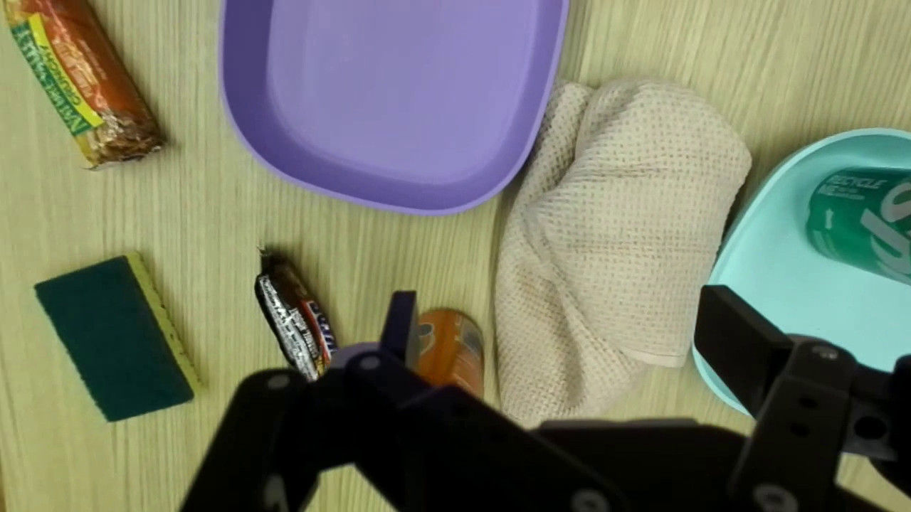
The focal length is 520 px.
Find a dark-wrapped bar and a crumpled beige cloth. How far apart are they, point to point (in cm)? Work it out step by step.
Dark-wrapped bar: pixel (296, 317), depth: about 33.4 cm
Crumpled beige cloth: pixel (625, 213), depth: about 26.3 cm
Offset across the image: about 19.9 cm
Depth offset = 33.4 - 26.3 = 7.1 cm
Straight-line distance = sqrt(offset across the image^2 + depth offset^2) = sqrt(19.9^2 + 7.1^2) = 21.1 cm
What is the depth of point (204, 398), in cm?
38.1
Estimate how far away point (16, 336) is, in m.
0.377
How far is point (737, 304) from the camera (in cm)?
13.9
